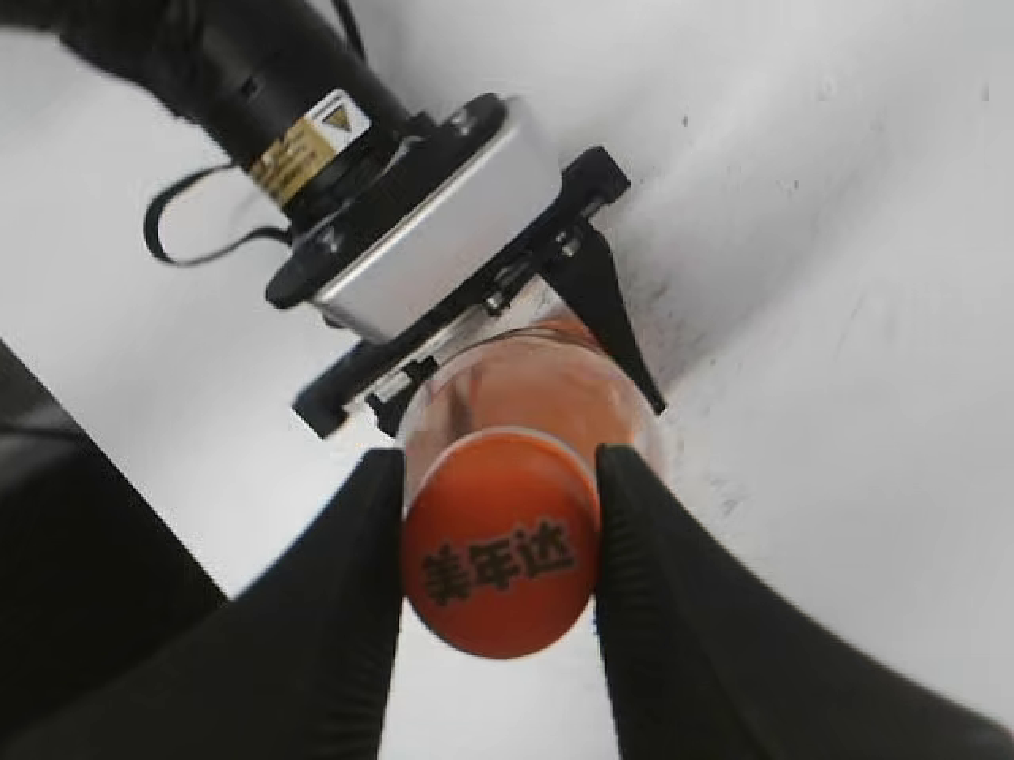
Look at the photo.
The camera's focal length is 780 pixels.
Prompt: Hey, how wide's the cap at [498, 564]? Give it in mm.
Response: About 25 mm.

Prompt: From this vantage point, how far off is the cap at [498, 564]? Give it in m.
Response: About 0.099 m.

